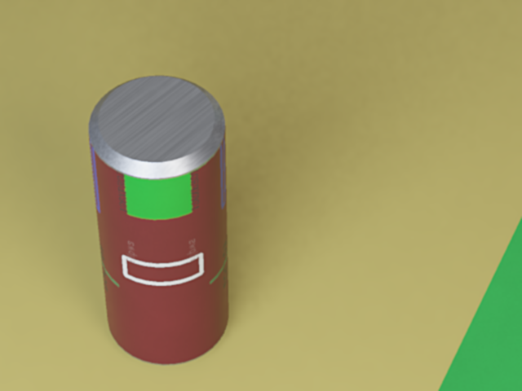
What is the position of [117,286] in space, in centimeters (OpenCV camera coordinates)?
(-5.9, 3.8, 79.7)

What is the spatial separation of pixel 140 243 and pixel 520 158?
226 millimetres

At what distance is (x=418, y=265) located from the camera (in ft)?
2.848

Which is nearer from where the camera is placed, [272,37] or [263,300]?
[263,300]

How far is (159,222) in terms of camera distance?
2.468 ft

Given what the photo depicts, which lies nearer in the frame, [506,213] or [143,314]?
[143,314]

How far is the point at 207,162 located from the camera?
2.421 feet

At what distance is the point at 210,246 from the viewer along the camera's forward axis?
2.554 ft

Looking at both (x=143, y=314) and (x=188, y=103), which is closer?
(x=188, y=103)

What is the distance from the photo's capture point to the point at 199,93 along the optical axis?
29.65 inches

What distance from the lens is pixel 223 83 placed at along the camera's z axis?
938 mm

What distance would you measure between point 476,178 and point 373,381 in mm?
125

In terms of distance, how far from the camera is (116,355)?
2.745ft

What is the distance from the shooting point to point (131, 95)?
75.2cm

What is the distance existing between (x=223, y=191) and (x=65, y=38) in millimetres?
219

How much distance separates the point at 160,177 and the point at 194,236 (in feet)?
0.142

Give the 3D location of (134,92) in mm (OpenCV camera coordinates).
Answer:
(-49, -40, 753)

